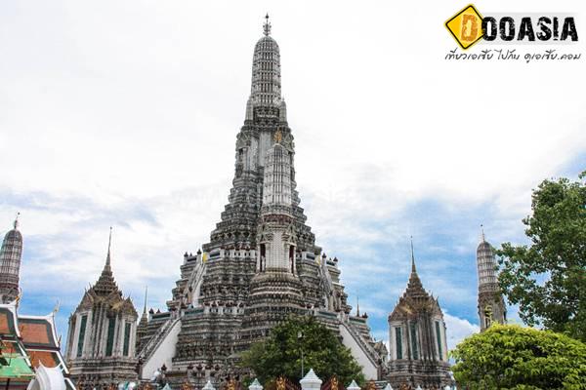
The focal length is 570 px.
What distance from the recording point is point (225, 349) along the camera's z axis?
129 ft

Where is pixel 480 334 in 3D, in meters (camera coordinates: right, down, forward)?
(5.63, 4.22, 17.25)

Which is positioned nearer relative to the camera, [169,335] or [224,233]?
[169,335]

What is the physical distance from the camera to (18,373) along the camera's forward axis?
63.2ft

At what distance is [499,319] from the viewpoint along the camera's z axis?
49.0 meters

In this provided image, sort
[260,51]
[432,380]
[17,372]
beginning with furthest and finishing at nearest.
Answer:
[260,51]
[432,380]
[17,372]

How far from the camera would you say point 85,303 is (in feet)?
131

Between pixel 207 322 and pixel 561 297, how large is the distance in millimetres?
26114

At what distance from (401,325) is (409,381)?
13.0ft

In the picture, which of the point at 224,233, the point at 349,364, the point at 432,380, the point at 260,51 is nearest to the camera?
the point at 349,364

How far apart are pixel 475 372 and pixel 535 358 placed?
1.97 m

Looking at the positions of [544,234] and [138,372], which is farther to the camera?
[138,372]

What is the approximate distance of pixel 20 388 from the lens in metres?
20.7

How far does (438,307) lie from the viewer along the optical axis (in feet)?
132

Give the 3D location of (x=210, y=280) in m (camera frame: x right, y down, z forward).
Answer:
(-6.74, 6.98, 46.81)

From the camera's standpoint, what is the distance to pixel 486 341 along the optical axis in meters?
16.5

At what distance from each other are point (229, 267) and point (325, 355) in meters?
19.3

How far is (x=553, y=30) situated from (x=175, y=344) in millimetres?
31912

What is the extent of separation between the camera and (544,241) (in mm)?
21641

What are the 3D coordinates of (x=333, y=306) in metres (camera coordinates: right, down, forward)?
(3.44, 9.49, 48.66)

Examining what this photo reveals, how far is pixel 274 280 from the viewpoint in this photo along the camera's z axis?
1559 inches

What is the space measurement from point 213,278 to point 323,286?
977 centimetres
